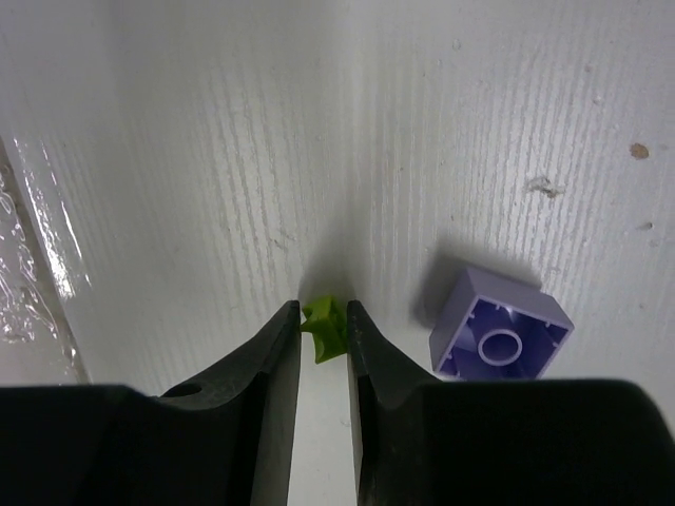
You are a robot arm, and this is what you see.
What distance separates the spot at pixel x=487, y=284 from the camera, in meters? roughly 0.131m
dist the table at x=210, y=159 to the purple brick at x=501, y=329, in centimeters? roughly 10.5cm
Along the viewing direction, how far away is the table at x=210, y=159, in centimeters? roughly 13.5cm
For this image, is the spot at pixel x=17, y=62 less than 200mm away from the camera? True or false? true
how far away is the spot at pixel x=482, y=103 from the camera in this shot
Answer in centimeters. roughly 11.9cm
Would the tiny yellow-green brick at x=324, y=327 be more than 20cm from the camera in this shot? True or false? false
